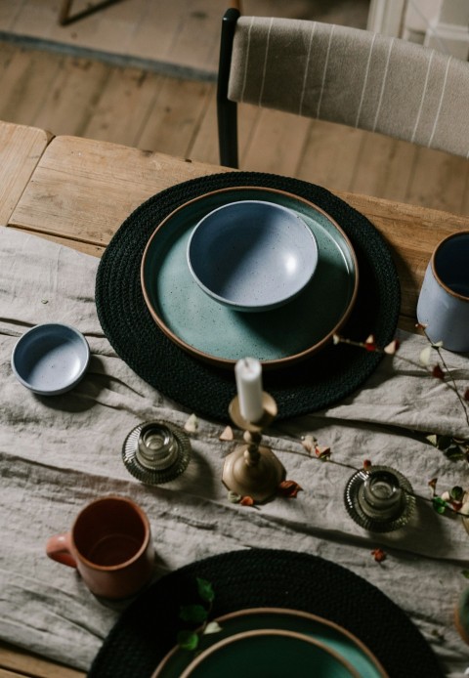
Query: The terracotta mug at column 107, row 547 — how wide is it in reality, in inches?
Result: 4
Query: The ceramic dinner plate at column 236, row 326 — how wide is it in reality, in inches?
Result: 10
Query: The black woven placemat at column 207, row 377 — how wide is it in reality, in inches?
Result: 14
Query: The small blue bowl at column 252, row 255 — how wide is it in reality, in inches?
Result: 6
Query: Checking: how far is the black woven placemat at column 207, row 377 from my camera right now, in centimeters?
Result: 133
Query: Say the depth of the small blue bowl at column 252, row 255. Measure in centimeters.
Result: 142
